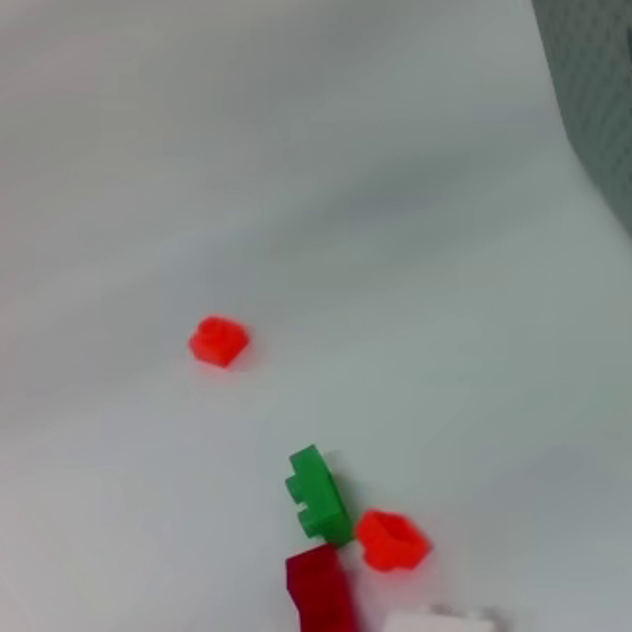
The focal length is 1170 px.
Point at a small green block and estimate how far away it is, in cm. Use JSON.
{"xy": [311, 483], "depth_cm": 36.5}
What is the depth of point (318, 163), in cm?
51.1
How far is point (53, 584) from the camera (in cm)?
38.2
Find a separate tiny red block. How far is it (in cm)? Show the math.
Position in the image: (392, 541)
Edge pixels: (359, 540), (427, 540)
Size in the image = 427 - 359 = 68 px
Physical size: about 2.0 cm
Distance from the camera = focal length * physical size / size in the image = 1170 * 2.0 / 68 = 34.4 cm
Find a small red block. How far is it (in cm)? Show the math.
Position in the image: (221, 338)
Edge pixels: (197, 327), (237, 354)
Size in the image = sqrt((237 - 197)^2 + (354 - 327)^2) = 48 px
Physical size: about 1.8 cm
Distance from the camera = focal length * physical size / size in the image = 1170 * 1.8 / 48 = 43.9 cm
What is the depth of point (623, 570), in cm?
32.8
